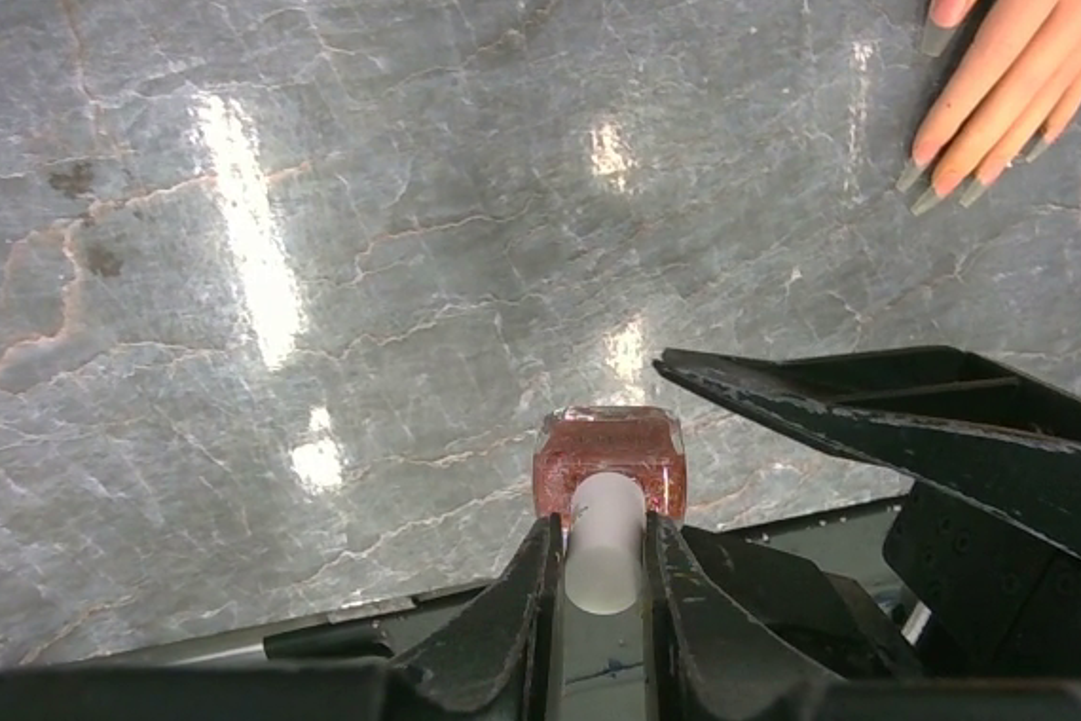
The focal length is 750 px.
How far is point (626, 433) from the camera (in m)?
0.18
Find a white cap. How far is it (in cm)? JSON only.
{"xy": [602, 573], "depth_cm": 14.6}
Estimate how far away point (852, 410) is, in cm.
15.0
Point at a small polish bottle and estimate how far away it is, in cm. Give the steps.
Location: (607, 463)
Edges: (537, 510), (685, 510)
Span in the image = 685 - 537 = 148 px
Physical span ≈ 3.6 cm
Depth = focal length · physical span / span in the image = 750 · 3.6 / 148 = 18.2 cm
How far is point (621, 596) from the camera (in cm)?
14.6
